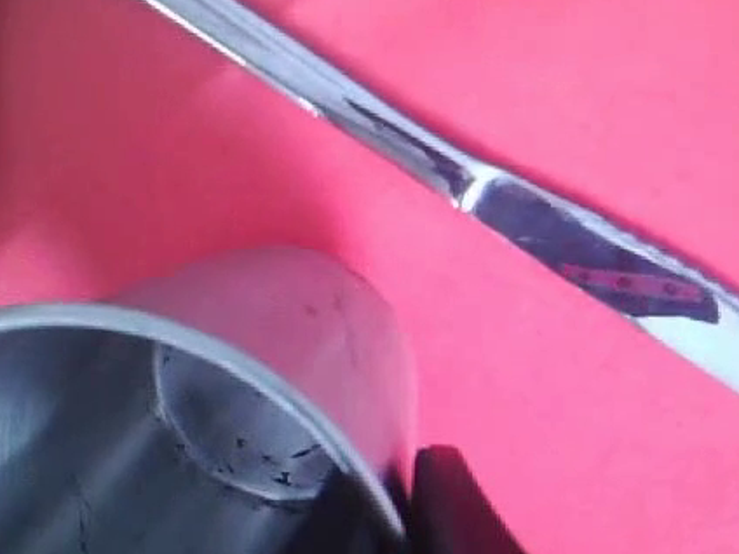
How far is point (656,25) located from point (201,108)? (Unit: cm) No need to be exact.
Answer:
9 cm
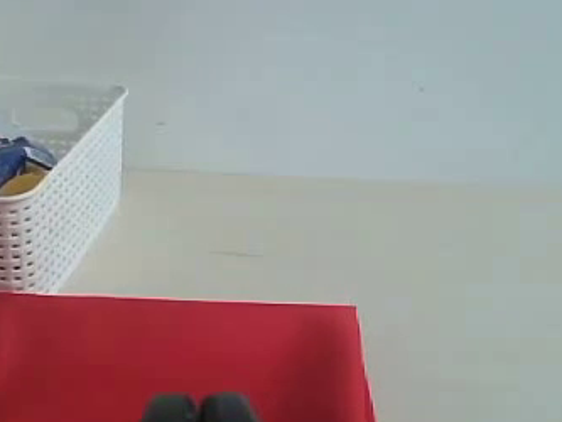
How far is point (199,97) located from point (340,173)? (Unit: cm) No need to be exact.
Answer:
13 cm
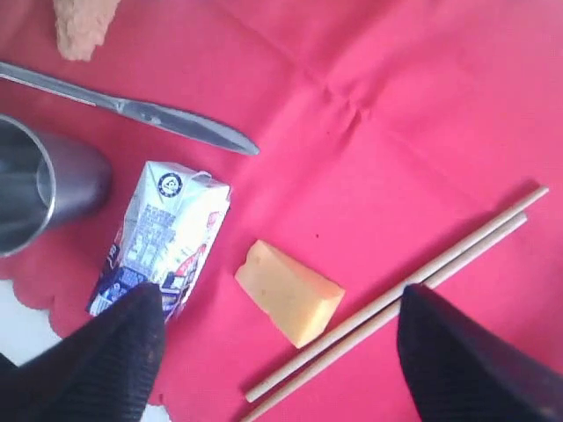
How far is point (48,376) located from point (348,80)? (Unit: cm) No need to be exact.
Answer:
25 cm
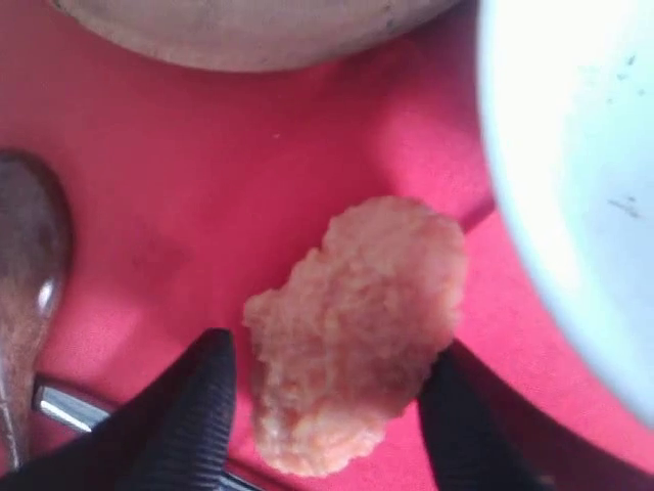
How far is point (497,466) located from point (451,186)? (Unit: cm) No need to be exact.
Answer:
6 cm
